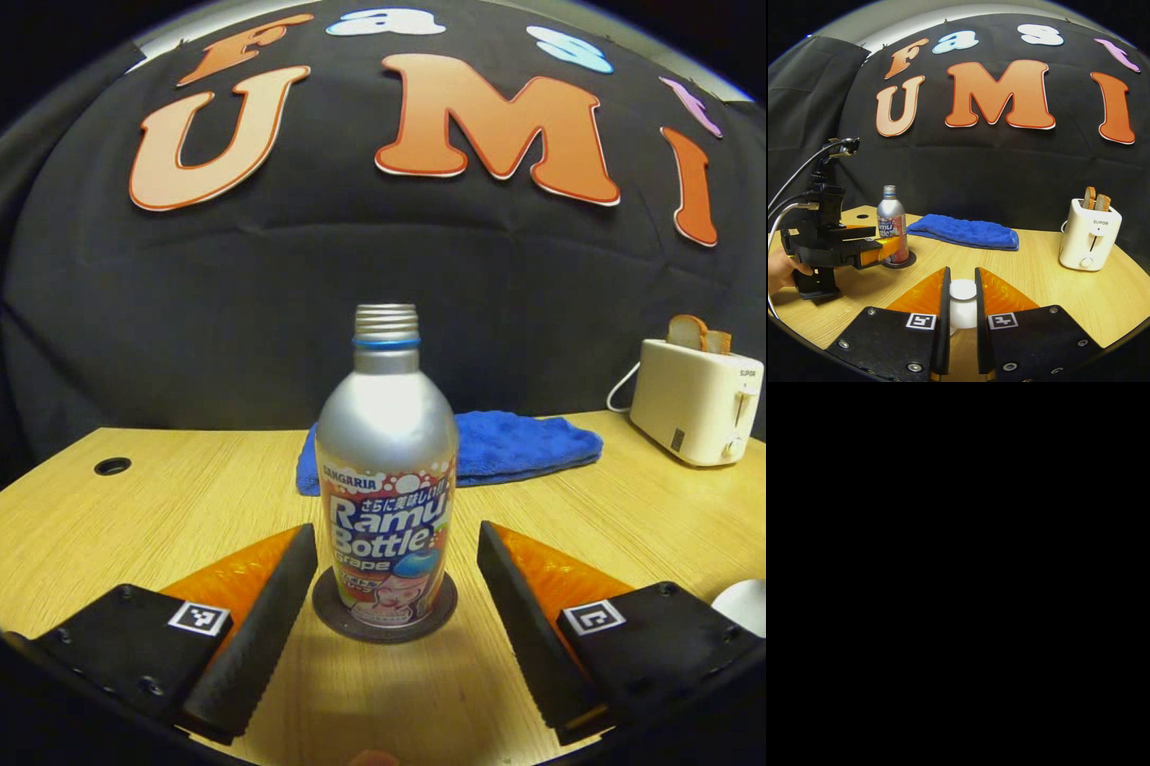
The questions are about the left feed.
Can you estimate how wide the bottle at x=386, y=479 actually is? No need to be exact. 52 mm
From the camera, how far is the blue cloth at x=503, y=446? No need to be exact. 345 mm
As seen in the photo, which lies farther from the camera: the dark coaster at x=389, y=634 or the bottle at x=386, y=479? the dark coaster
